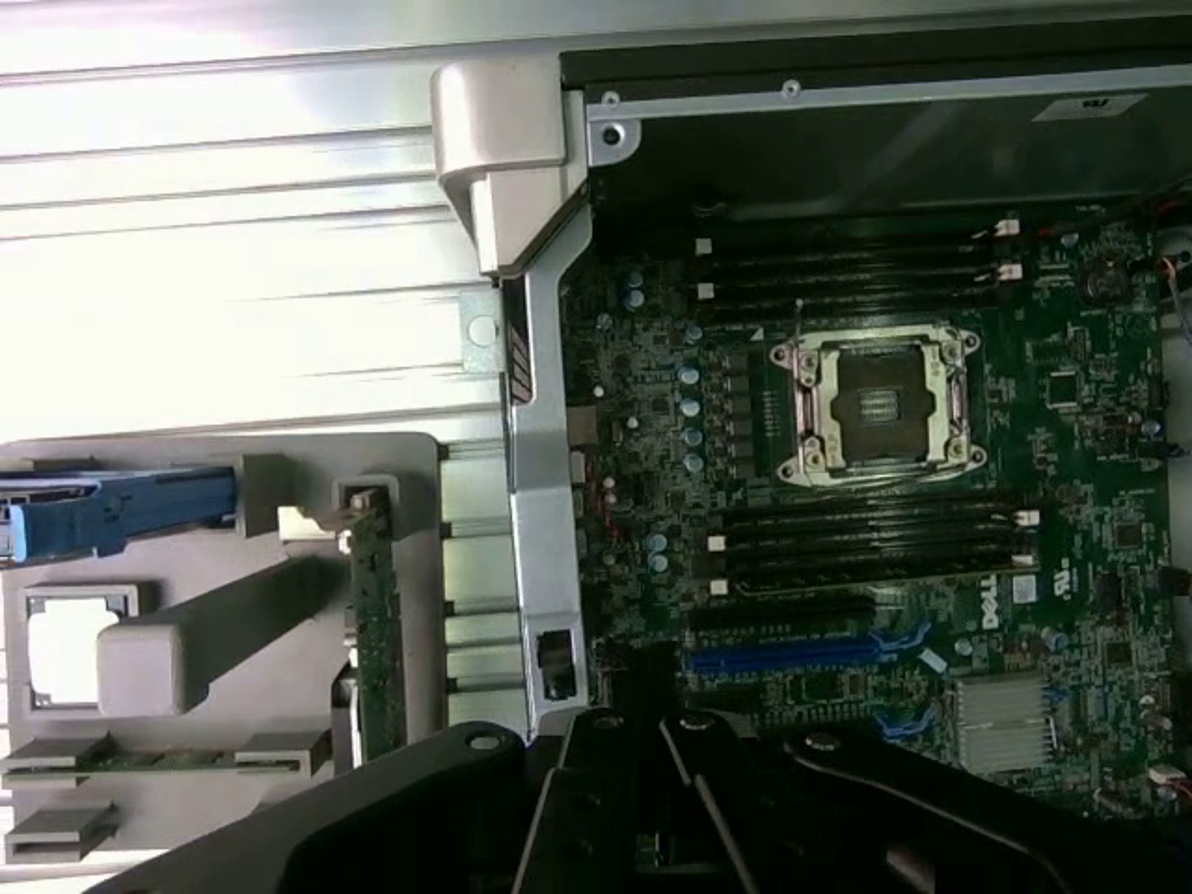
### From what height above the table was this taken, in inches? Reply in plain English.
It's 14.3 inches up.

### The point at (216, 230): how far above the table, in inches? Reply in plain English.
Its height is 0.0 inches.

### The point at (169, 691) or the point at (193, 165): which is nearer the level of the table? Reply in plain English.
It's the point at (193, 165).

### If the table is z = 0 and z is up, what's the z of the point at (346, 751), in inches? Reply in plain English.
It's 3.0 inches up.

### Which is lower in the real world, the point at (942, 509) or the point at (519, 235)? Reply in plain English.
The point at (942, 509) is lower.

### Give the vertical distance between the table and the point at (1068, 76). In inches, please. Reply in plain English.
It's 5.9 inches up.

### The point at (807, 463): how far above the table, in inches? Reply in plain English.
It's 0.8 inches up.

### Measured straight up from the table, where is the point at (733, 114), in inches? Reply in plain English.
It's 6.3 inches up.

